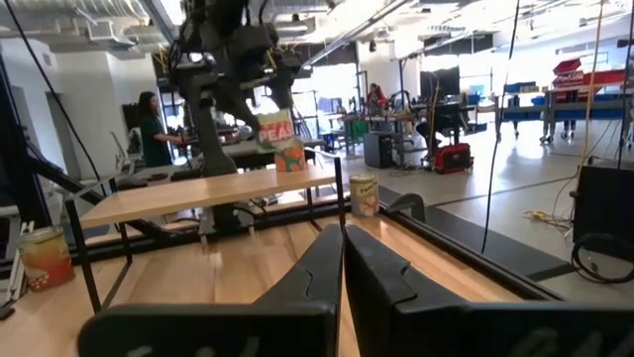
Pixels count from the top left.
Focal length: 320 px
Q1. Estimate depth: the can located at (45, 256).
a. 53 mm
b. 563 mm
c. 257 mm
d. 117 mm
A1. b

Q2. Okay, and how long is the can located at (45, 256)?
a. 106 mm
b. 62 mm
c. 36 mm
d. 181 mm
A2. a

